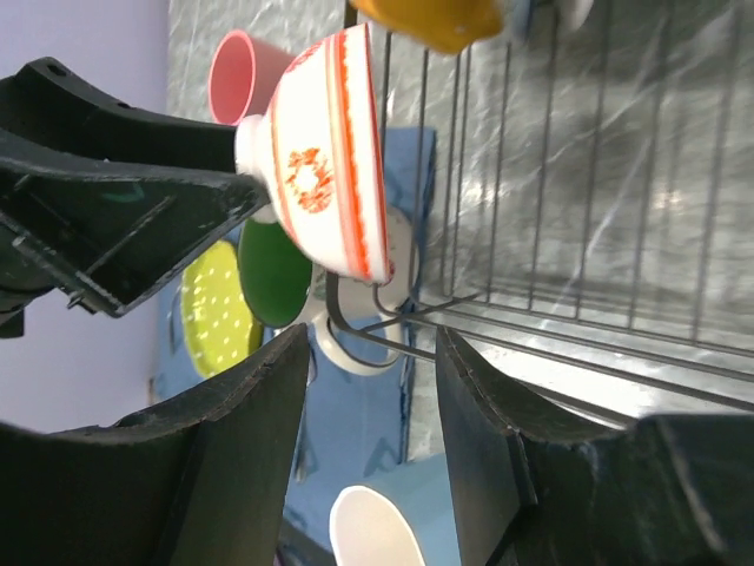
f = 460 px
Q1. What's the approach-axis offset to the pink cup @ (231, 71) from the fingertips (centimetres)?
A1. Around 32.2 cm

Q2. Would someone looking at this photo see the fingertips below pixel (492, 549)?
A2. No

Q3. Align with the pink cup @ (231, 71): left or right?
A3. Left

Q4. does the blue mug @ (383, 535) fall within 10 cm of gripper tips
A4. No

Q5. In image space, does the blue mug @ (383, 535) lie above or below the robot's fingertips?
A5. Below

